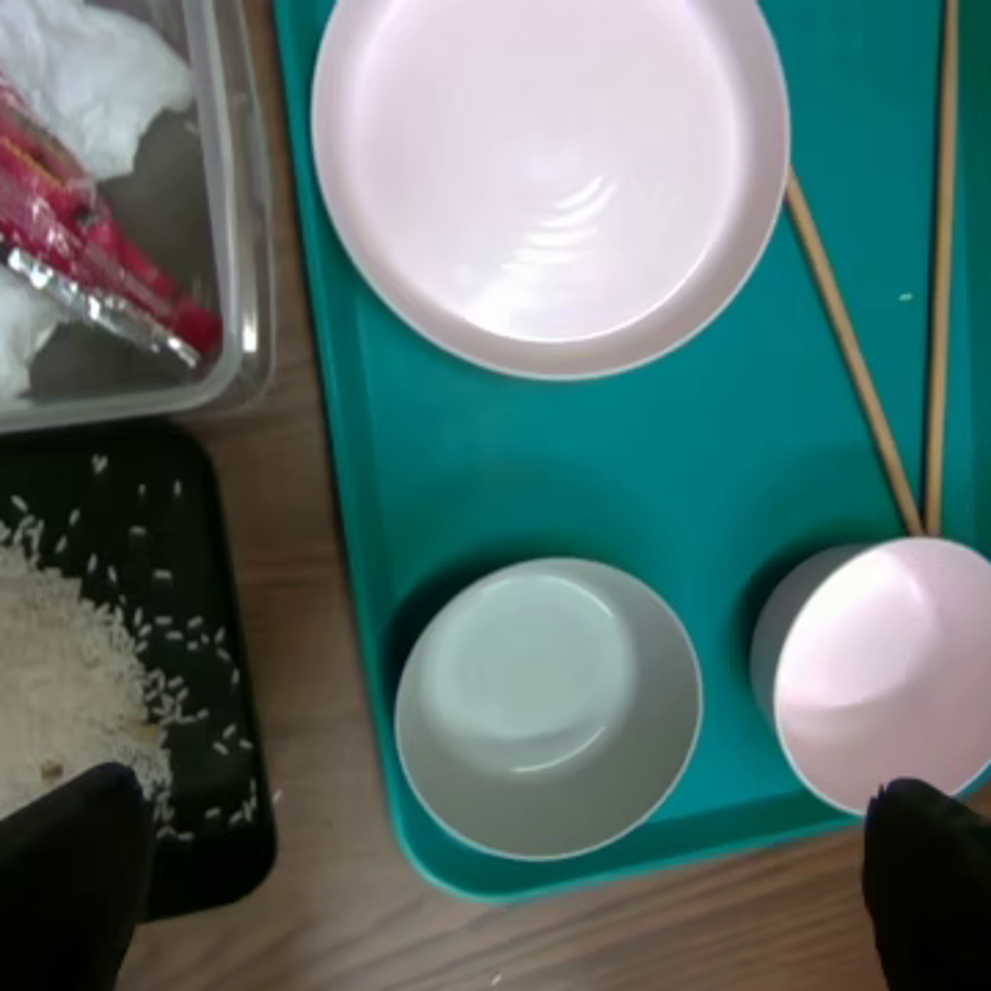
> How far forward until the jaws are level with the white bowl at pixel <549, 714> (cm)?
Roughly 23.5 cm.
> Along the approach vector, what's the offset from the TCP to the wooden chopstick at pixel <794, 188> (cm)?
Estimated 32.0 cm.
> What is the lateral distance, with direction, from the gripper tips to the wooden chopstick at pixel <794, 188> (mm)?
117 mm right, roughly.
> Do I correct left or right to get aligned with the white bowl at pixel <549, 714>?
Easy: right.
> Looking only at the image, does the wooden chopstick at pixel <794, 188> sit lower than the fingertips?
No.
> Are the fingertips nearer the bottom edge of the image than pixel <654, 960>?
No.
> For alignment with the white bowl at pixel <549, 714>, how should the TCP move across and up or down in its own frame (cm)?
You'd move 1.6 cm right and 18.2 cm down.
